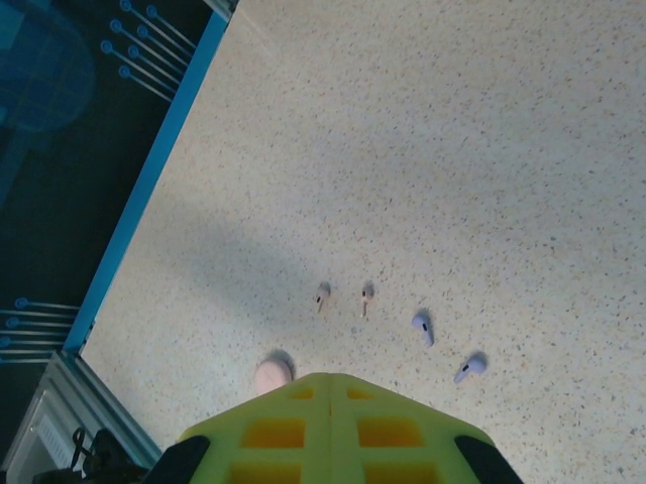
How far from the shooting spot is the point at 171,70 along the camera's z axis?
0.718m

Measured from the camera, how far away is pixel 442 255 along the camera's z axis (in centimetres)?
41.2

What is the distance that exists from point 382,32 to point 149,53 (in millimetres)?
417

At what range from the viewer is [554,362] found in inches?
13.46

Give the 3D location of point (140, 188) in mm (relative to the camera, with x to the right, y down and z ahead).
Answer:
(-339, -107, 726)

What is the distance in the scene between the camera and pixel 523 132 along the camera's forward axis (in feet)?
1.308

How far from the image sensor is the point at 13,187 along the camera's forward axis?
0.598 m

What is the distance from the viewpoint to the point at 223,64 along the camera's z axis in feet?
2.205

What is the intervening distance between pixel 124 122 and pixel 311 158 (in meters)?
0.383

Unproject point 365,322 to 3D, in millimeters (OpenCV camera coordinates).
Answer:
(46, 84, 438)

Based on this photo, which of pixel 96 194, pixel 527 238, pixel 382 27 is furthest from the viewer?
pixel 96 194

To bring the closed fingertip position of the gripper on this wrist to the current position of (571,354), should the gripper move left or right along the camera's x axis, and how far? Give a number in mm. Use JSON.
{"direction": "right", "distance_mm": 212}

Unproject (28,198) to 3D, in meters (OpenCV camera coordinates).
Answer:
(-0.467, -0.076, 0.618)

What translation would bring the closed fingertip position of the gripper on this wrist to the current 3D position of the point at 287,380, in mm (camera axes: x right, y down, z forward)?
(-45, 122, 366)

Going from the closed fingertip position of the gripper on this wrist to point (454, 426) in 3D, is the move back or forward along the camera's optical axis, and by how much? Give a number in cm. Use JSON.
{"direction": "back", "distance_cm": 2.7}

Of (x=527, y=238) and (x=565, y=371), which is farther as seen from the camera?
(x=527, y=238)

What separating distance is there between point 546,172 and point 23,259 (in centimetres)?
76.3

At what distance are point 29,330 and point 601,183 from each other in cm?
86.3

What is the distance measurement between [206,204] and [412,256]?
13.45 inches

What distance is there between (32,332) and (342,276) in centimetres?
59.7

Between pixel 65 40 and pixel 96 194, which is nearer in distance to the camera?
pixel 65 40

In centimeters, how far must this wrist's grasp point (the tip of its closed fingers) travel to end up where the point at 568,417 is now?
33.0

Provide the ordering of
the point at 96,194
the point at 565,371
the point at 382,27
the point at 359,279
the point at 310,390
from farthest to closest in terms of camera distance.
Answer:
the point at 96,194 → the point at 382,27 → the point at 359,279 → the point at 565,371 → the point at 310,390

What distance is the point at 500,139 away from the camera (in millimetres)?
409

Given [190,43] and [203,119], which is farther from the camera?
[190,43]

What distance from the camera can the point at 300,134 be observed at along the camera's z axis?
548 millimetres

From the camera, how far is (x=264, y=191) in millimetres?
557
